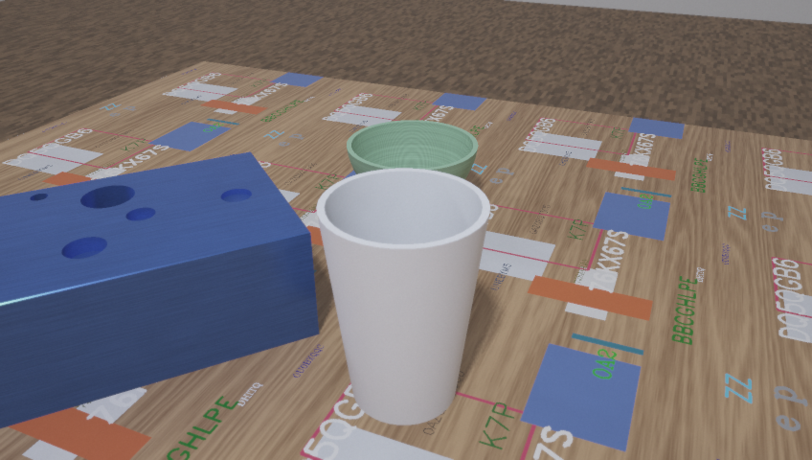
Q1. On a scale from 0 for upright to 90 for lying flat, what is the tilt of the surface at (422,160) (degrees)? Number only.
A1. 29

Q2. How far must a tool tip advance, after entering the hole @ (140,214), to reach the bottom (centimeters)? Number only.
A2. 0.6

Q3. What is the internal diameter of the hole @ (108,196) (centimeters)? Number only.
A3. 2.6

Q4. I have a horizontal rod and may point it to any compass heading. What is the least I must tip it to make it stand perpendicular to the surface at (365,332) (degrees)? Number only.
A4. 6

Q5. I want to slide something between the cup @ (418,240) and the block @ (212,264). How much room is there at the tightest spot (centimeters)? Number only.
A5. 2.8

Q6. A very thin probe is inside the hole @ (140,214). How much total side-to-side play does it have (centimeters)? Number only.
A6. 1.4

